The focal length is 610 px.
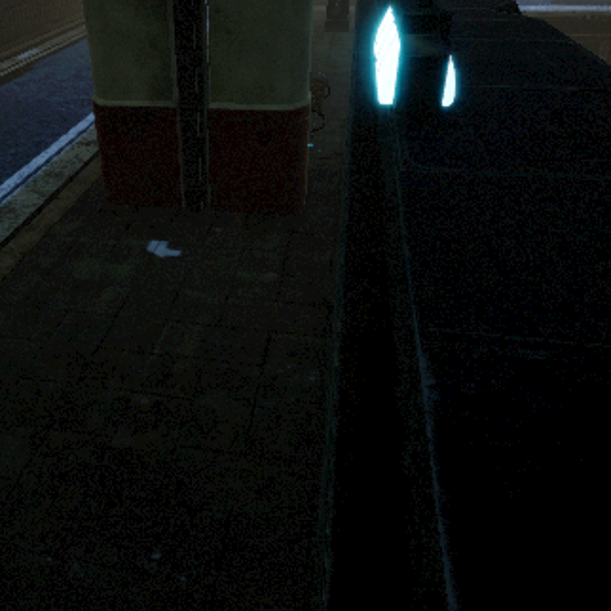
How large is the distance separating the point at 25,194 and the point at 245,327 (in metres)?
3.62

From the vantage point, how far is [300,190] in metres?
6.36

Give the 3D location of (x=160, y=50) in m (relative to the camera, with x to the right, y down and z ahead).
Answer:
(-1.38, -2.42, 5.48)

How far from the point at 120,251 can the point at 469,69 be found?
11.5 feet

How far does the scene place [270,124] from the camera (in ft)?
19.0

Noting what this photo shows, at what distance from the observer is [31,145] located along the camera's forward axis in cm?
792

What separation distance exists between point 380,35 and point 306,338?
7.31 feet

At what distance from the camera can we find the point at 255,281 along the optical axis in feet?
17.3

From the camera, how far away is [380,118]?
3344 mm

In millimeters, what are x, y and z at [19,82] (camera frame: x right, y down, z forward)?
(-5443, -4264, 10714)

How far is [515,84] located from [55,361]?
134 inches

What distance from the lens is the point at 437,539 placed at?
981 mm

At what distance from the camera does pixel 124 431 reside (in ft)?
12.2

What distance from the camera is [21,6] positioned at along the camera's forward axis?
13.9 metres

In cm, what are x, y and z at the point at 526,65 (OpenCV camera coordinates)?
(119, -133, 351)

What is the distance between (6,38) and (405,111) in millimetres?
14365

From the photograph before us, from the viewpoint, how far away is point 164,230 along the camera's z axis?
19.6 feet
